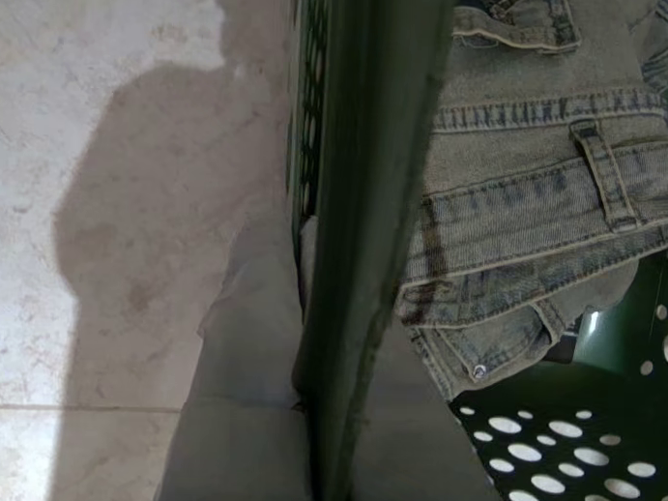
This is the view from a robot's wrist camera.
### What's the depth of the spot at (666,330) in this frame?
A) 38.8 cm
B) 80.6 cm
A

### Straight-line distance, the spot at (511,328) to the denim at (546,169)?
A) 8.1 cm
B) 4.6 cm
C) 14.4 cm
A

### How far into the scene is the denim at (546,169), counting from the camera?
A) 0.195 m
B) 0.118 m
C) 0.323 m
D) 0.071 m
C

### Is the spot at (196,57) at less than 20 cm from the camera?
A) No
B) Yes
A

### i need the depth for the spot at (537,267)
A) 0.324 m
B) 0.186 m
A

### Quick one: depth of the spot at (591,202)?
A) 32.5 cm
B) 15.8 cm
A

